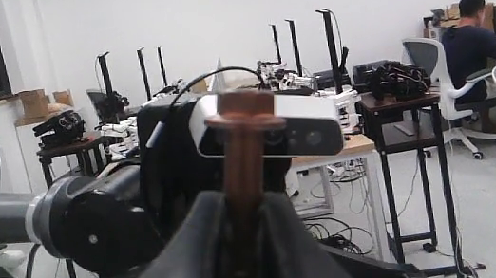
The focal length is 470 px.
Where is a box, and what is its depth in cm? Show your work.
Position in the image: (35, 101)
Edges: (32, 90), (35, 117)
Size in pixels = sqrt((35 - 32)^2 + (117 - 90)^2) = 27 px
Actual size: about 27.0 cm
Distance from the camera = focal length * actual size / size in pixels = 470 * 27.0 / 27 = 470.0 cm
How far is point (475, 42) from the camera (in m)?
3.47
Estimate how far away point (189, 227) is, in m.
0.10
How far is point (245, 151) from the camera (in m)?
0.11
